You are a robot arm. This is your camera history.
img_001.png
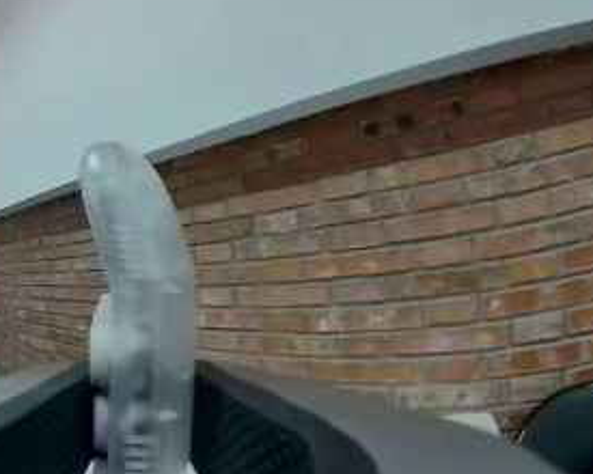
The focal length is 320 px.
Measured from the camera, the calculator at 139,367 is 8.6 centimetres away.
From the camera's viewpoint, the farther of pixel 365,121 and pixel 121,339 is pixel 365,121.
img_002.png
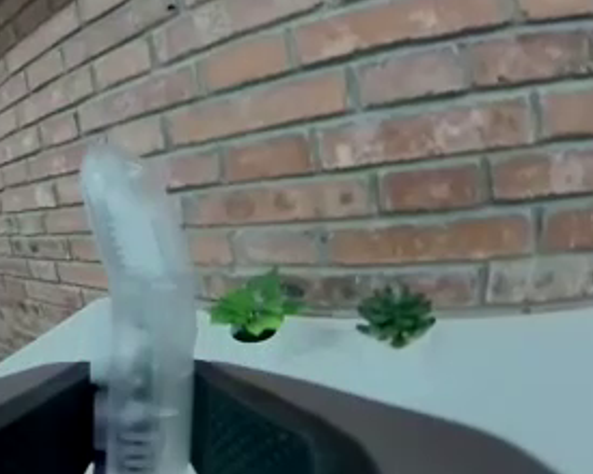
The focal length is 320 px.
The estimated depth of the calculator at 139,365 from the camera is 8.5 centimetres.
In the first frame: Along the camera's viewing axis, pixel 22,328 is 112.8 centimetres out.
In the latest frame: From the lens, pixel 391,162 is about 37.1 centimetres away.
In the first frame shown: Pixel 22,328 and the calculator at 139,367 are 162.6 centimetres apart.
